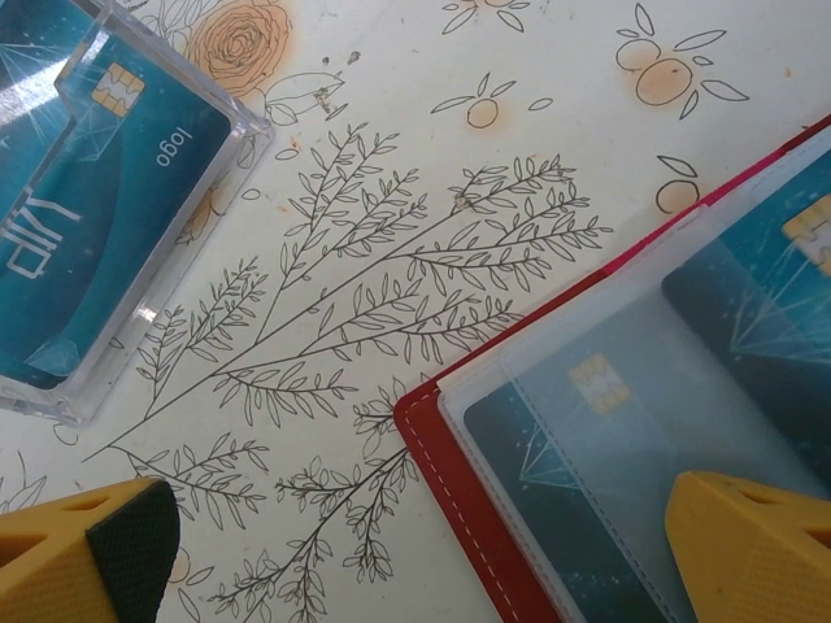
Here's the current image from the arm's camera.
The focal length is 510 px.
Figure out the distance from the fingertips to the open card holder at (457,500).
around 0.9 in
